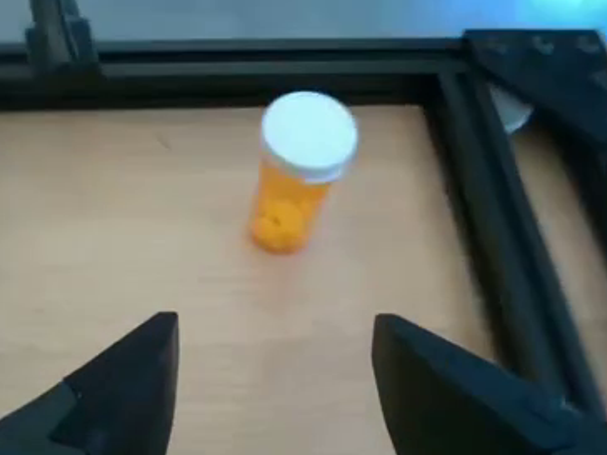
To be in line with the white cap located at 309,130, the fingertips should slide 12 millimetres to the right.
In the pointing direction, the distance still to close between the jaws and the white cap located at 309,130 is 56 millimetres.
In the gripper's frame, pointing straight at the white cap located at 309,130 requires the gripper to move up.
